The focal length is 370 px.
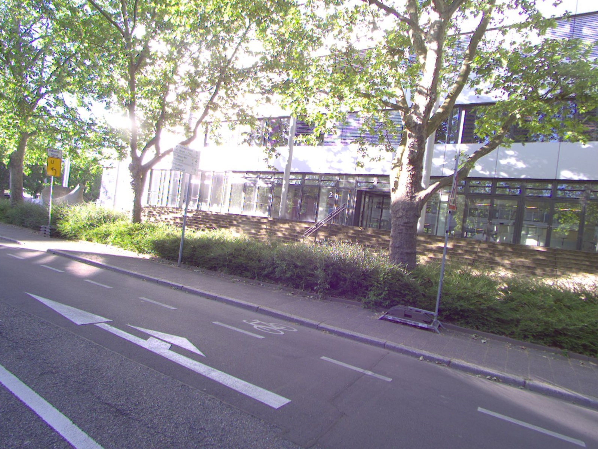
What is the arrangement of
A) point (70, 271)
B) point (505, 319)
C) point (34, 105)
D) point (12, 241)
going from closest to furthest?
point (505, 319) → point (70, 271) → point (12, 241) → point (34, 105)

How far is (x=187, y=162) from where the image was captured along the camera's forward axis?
11026 mm

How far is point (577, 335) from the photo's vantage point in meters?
6.59

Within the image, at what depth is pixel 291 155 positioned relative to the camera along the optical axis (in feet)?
67.4

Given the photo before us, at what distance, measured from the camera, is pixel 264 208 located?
31103 millimetres

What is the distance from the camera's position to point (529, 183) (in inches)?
865

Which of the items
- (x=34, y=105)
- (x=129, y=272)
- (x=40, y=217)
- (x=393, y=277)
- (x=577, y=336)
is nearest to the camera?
(x=577, y=336)

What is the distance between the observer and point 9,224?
17.6 metres

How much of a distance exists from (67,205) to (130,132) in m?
4.91

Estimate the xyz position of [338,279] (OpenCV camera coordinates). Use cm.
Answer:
(97, 129, 901)

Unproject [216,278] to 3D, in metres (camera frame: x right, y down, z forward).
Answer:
(-2.26, 1.44, 10.04)

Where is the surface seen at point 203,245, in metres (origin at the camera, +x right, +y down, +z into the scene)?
(-3.02, 0.64, 11.62)

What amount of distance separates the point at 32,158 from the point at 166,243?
14.0 m

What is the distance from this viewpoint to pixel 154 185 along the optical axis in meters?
33.1

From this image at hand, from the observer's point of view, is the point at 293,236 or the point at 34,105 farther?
the point at 34,105

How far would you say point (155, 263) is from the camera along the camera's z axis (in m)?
11.5

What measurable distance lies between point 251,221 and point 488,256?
1178 cm

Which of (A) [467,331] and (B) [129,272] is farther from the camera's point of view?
(B) [129,272]

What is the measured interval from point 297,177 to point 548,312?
2434 centimetres

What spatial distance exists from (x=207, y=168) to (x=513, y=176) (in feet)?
67.5

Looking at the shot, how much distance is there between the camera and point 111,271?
391 inches

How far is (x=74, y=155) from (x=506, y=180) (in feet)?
77.9
